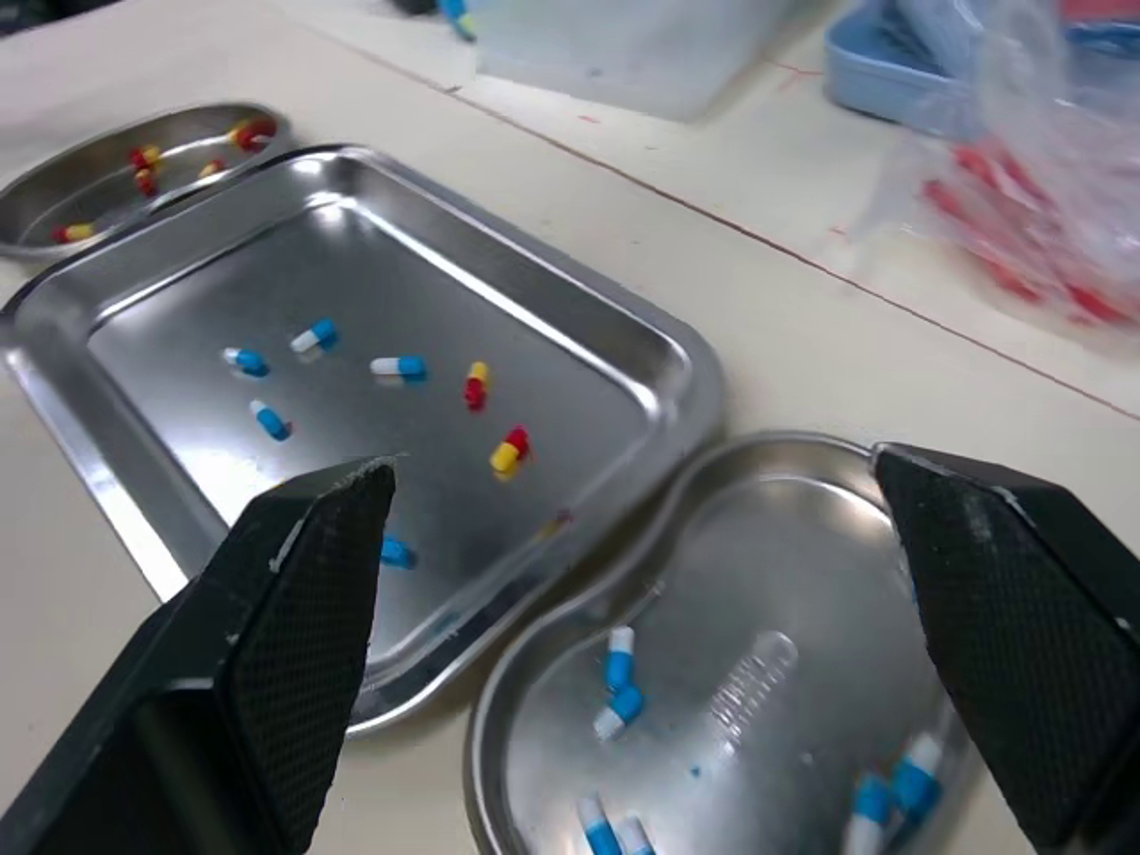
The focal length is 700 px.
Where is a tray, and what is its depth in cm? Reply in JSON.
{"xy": [333, 232], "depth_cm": 38.8}
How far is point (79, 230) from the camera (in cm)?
39.4
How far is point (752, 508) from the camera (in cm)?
24.6
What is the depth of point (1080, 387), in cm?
27.8
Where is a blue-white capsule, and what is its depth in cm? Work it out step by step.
Location: (618, 659)
Edges: (619, 627), (619, 690)
Size in pixels = 690 − 627 = 63 px
Actual size ≈ 1.9 cm
Depth = focal length × actual size ÷ size in pixels = 700 × 1.9 ÷ 63 = 21.1 cm
